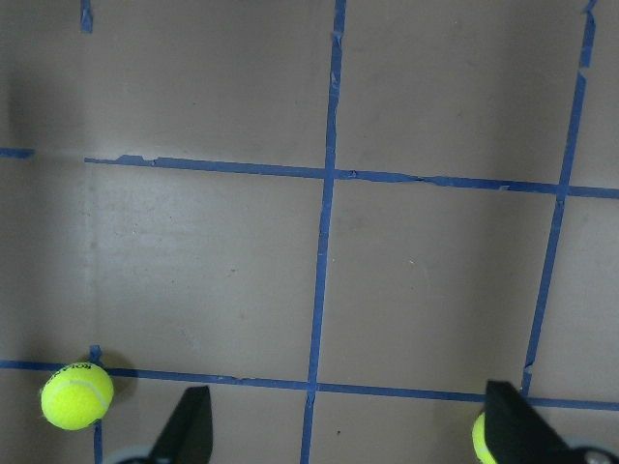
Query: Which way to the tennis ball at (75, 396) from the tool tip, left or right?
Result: left
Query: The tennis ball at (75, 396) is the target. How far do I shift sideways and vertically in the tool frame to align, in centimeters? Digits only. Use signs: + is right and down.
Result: -25.0, 14.0
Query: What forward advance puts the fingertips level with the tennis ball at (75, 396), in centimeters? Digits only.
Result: 27.6
